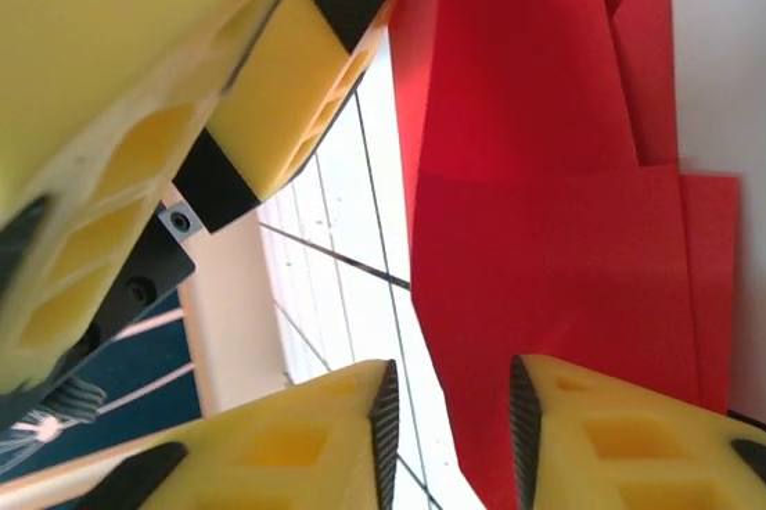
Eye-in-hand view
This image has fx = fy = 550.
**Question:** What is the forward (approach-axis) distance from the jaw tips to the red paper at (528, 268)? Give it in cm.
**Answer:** about 3 cm

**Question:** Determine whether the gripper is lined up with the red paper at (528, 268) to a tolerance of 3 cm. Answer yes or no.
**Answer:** yes

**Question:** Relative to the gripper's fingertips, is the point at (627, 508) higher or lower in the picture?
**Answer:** lower

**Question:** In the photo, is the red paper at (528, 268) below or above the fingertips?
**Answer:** above

